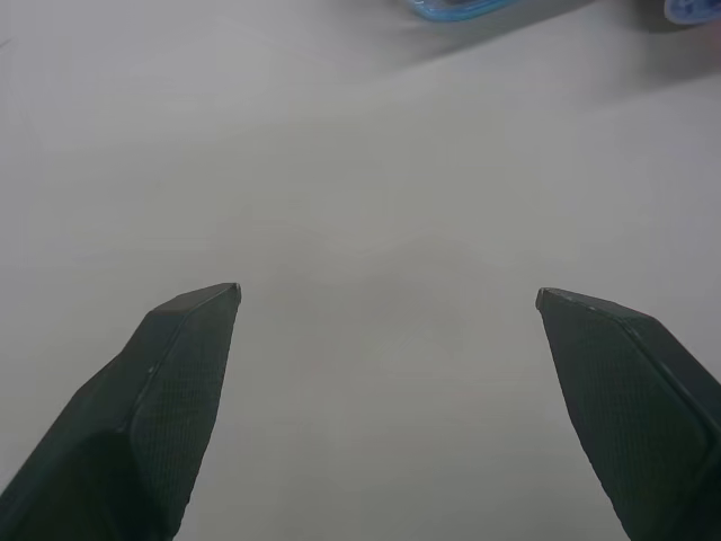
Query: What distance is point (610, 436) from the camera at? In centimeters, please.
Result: 7.2 centimeters
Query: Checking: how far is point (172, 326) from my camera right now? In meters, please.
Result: 0.069 meters
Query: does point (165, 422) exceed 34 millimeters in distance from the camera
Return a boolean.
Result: true
